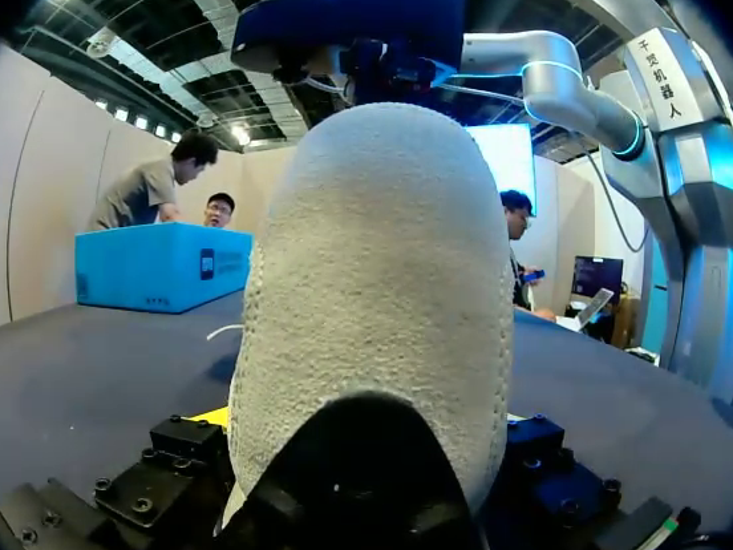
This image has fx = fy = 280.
Measured from the camera, the surface at (331, 157) is 78 mm away.
Depth comparison of the surface at (287, 379) and the surface at (262, 195): the farther is the surface at (262, 195).
The segment joining the surface at (235, 156) and the surface at (287, 379) has a length of 3016 mm.
